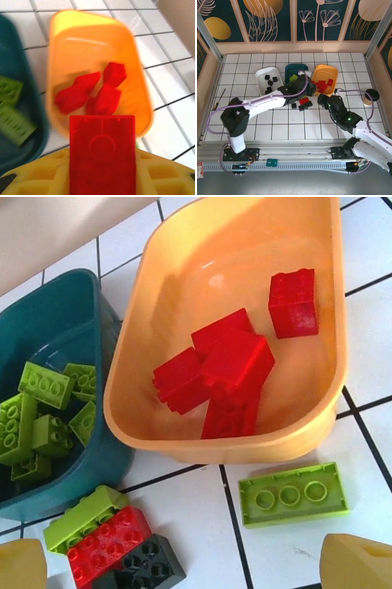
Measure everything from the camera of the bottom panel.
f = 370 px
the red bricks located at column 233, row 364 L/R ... Right
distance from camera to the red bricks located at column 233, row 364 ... 23.6 cm
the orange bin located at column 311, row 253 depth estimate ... 31.9 cm
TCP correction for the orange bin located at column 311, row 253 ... 12.0 cm to the right / 6.4 cm up
